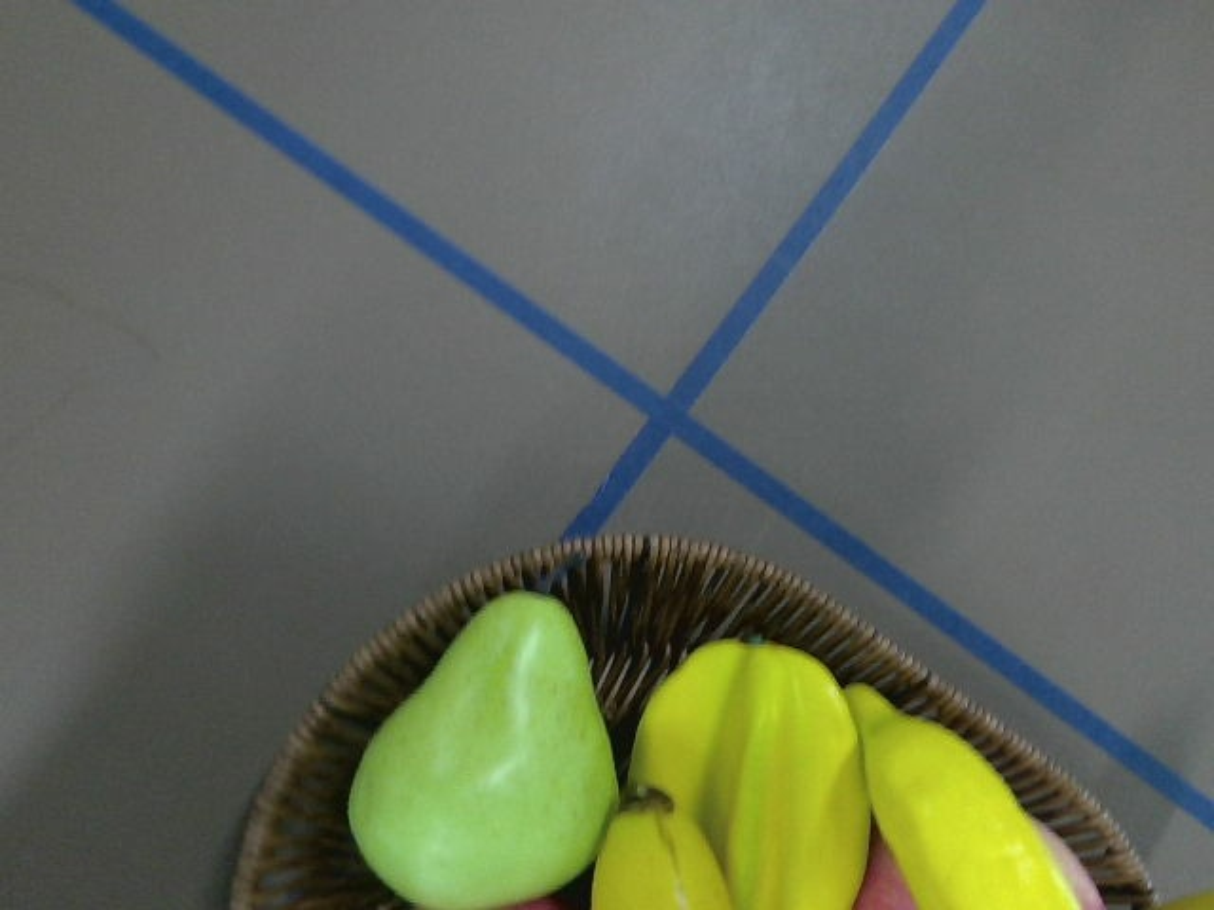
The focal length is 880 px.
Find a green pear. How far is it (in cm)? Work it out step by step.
Location: (528, 810)
Edges: (413, 693), (596, 847)
Apparent span = sqrt((596 - 413)**2 + (847 - 693)**2) = 239 px
True span ~ 6.6 cm
Depth = focal length * true span / apparent span = 880 * 6.6 / 239 = 24.3 cm
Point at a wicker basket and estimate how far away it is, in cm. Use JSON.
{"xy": [647, 598], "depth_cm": 28.0}
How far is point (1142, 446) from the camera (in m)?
0.363
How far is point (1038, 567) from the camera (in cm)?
35.1
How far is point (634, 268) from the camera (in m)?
0.342
